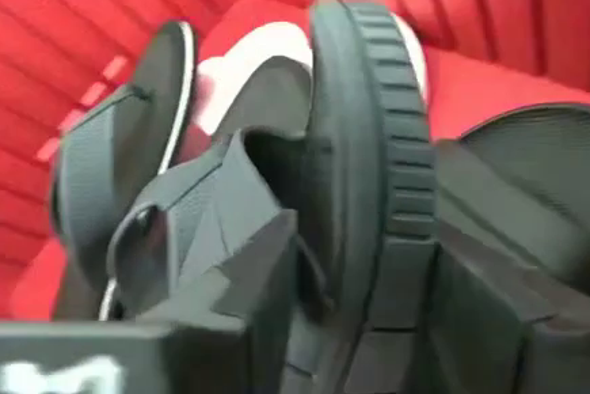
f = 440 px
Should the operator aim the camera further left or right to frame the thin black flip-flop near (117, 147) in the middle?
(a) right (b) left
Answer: (b) left
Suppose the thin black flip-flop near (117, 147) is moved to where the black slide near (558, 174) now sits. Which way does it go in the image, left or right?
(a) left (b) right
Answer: (b) right
